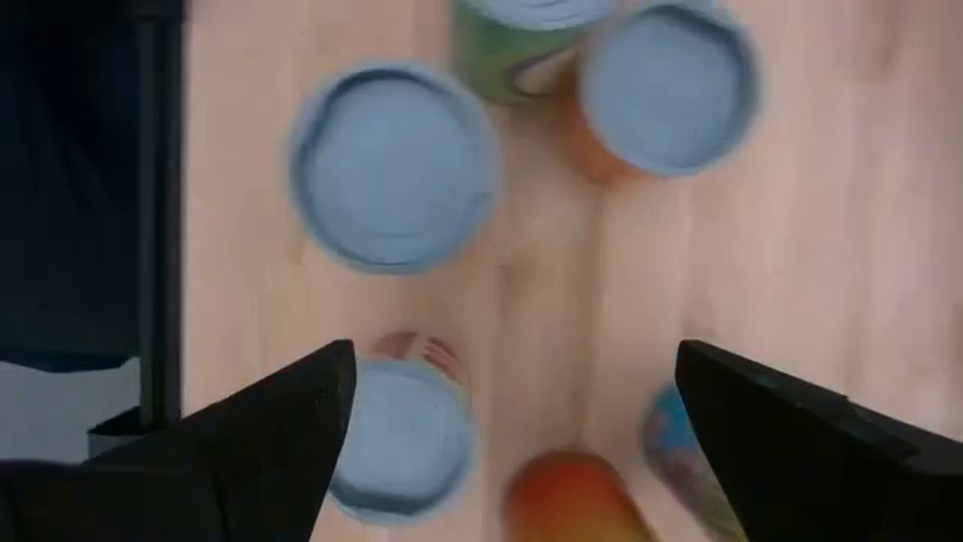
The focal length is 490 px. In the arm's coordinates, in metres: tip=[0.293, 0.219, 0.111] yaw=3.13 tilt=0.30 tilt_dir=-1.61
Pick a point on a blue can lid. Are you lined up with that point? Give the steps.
Blue can lid: pixel (393, 140)
Where the gripper would land: (497, 298)
Error right in the image ≈ -0.036 m
Error up in the image ≈ 0.056 m
Image right, in the arm's axes = (cos(yaw), sin(yaw)) = (cos(3.13), sin(3.13)) = (-1.000, 0.012)
Image up, in the arm's axes = (-sin(yaw), cos(yaw)) = (-0.012, -1.000)
Move = error right · image right + error up · image up = -0.036 · (-1.000, 0.012) + 0.056 · (-0.012, -1.000) = (0.035, -0.056) m
New position = tip + move = (0.293, 0.219) + (0.035, -0.056) = (0.328, 0.163) m
Distance to move = √(0.035² + (-0.056)²) = 0.066 m
Lined up (within 0.02 m)? 0.066 ≥ 0.02, so no
